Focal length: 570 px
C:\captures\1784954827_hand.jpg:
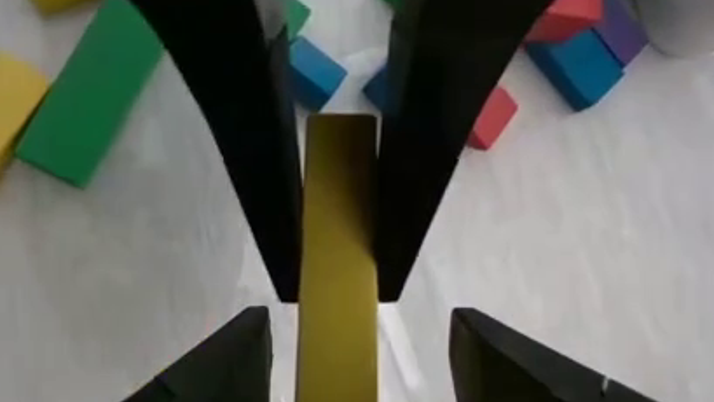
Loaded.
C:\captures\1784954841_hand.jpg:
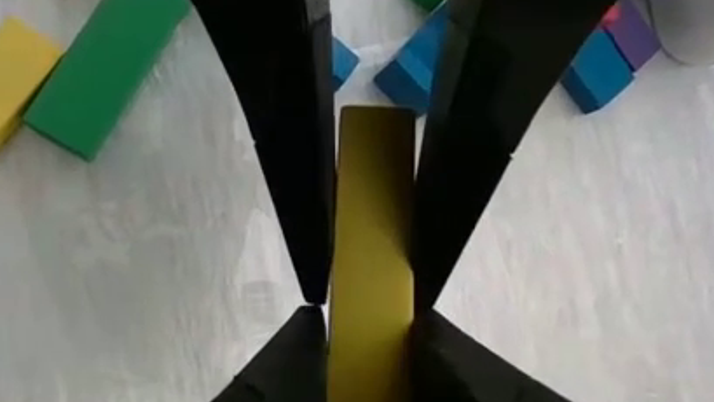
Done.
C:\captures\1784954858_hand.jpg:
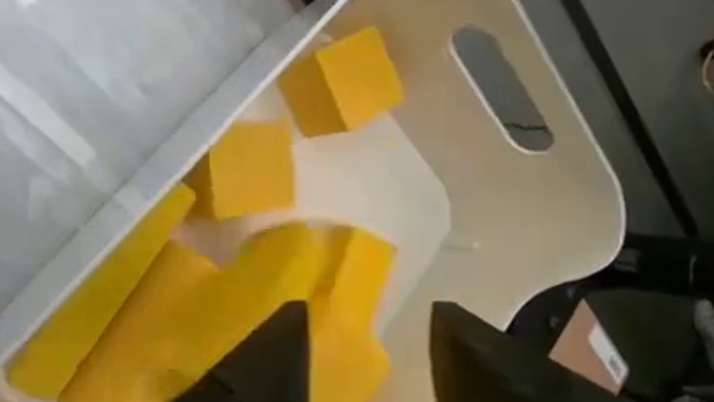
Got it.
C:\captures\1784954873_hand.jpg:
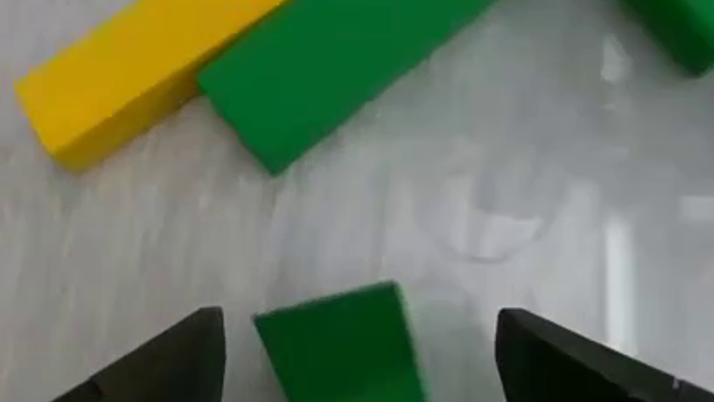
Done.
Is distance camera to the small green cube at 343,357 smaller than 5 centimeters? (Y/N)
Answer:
N
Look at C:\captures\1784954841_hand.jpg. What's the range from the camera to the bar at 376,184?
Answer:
roughly 10.8 centimeters
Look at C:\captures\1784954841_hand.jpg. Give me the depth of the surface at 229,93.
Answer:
roughly 26.7 centimeters
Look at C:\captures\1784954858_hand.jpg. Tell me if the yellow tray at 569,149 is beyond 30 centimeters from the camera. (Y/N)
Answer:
N
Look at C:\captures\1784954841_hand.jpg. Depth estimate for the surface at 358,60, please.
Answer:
roughly 27.4 centimeters
